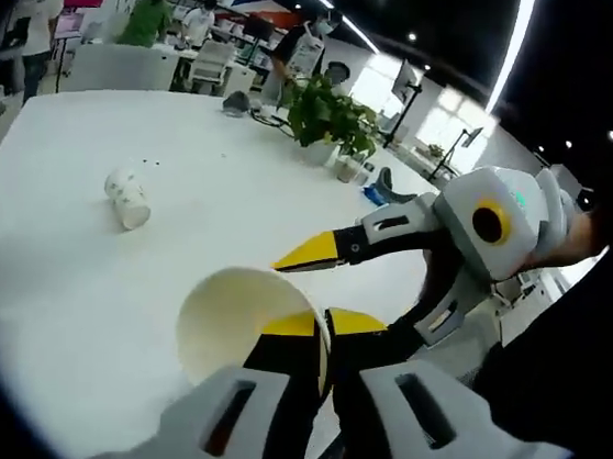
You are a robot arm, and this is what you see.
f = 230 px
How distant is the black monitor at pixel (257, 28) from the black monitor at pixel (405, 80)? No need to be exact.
274 cm
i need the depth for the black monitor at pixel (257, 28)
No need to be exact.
298 cm
